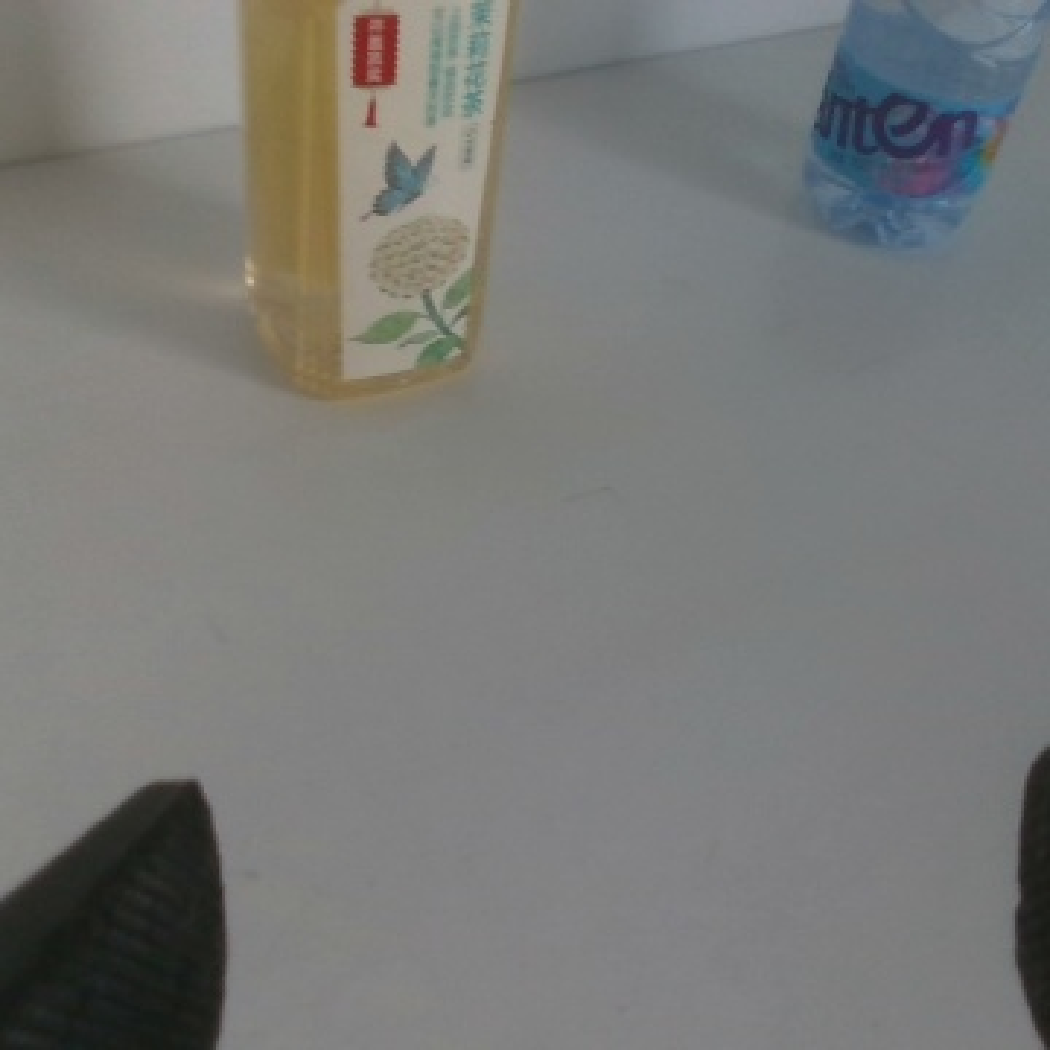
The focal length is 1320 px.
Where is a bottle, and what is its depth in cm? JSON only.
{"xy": [380, 83], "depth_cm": 31.1}
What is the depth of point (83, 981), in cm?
9.0
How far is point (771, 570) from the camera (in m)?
0.361
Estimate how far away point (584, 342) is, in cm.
41.9
